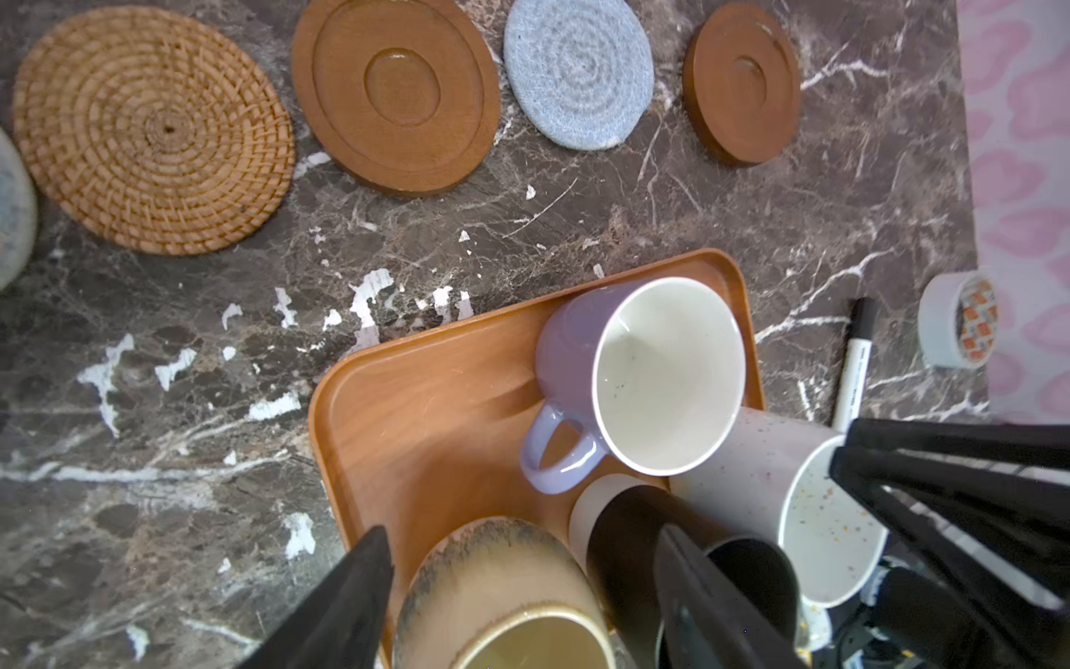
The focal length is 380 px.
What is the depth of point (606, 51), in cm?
25.0
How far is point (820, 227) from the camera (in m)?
0.332
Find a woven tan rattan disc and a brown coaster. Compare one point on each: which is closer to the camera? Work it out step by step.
Woven tan rattan disc: pixel (154, 135), depth: about 17.6 cm
Brown coaster: pixel (395, 75), depth: about 20.9 cm
Compare the depths: 17.6 < 20.9
Answer: woven tan rattan disc
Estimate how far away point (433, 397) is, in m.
0.224
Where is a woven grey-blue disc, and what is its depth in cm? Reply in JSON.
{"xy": [577, 45], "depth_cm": 24.3}
